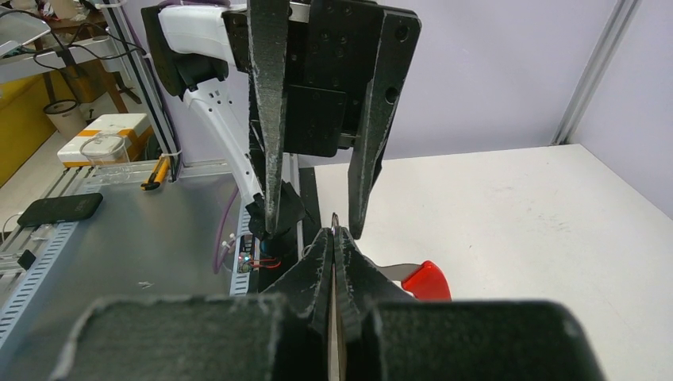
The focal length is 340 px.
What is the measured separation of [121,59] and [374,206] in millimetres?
569

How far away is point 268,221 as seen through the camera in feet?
0.596

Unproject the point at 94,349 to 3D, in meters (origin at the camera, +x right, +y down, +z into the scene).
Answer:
(-0.022, 0.014, 0.030)

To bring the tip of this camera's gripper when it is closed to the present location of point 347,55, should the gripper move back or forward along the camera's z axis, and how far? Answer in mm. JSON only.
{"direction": "forward", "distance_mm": 50}

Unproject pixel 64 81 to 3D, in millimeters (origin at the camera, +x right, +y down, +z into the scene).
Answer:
(-1978, -812, 2461)

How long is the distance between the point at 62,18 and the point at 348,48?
2625mm

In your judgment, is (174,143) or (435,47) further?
(174,143)

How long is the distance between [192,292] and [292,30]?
1.680 ft

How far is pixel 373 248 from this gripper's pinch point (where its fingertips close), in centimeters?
50.3

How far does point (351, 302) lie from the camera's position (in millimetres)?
72

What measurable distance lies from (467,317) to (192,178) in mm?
847

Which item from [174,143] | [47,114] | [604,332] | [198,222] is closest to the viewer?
[604,332]

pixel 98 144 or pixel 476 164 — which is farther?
pixel 98 144

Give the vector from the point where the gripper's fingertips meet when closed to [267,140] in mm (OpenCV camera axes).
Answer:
(-35, -46, 33)

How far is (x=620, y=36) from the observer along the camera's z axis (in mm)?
739

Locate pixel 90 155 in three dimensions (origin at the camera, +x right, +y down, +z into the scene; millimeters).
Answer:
(-803, -121, 1103)

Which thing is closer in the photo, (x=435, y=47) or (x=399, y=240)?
(x=399, y=240)

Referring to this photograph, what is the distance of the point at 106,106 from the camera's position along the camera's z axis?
101.27 inches

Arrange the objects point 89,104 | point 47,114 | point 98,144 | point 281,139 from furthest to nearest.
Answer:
point 89,104 > point 47,114 > point 98,144 > point 281,139

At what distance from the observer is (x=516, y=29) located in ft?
2.385

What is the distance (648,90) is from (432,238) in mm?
548

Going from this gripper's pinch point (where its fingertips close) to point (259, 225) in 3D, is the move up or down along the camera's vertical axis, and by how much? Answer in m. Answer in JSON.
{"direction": "down", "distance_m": 0.039}

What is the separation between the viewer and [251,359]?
3.0cm

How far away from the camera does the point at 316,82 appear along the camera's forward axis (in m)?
0.207

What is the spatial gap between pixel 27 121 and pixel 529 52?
2818 mm

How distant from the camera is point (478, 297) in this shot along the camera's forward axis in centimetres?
55.8

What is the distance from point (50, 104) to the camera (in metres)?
2.316
